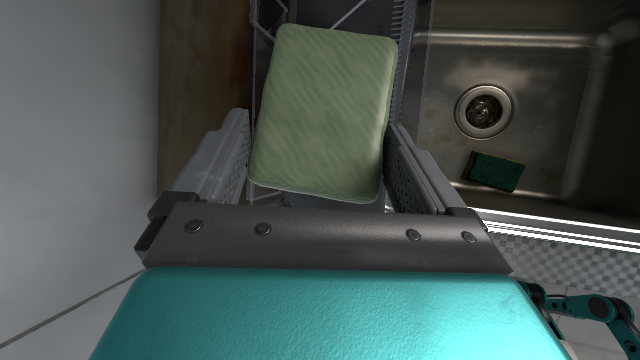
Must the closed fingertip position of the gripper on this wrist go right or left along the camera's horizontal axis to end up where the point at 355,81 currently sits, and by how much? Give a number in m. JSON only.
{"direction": "right", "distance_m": 0.024}

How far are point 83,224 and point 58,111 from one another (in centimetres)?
8.3

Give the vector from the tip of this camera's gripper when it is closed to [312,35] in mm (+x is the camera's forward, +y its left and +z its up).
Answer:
(4, 4, 69)

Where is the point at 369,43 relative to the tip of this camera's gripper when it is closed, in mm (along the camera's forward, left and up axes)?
(2, -34, 62)

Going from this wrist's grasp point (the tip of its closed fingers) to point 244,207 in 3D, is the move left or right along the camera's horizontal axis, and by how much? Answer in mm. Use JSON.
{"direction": "left", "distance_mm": 21}

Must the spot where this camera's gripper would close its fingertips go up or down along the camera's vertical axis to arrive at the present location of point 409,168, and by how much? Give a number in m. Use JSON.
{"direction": "down", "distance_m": 0.024}

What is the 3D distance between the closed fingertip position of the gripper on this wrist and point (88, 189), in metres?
0.182

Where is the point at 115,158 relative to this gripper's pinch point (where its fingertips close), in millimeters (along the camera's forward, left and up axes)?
(40, 170, -11)

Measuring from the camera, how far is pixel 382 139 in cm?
14.4

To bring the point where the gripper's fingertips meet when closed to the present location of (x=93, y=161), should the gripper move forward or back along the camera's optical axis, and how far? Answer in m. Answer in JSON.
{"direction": "forward", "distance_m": 0.024}

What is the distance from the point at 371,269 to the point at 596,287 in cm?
46.0

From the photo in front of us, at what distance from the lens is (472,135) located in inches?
19.09

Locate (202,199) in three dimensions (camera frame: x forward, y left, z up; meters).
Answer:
(0.080, 0.042, -0.007)

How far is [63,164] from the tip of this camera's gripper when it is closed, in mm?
178

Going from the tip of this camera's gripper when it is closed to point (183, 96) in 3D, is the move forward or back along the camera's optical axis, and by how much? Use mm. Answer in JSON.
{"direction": "forward", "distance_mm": 63}

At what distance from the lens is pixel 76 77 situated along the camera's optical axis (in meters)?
0.158

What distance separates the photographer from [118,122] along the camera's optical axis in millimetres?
189

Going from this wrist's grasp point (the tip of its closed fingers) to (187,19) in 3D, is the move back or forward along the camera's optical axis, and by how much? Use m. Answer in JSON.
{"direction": "forward", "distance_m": 0.055}

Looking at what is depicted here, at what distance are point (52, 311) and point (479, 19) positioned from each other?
68.3cm

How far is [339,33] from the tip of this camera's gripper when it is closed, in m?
0.073
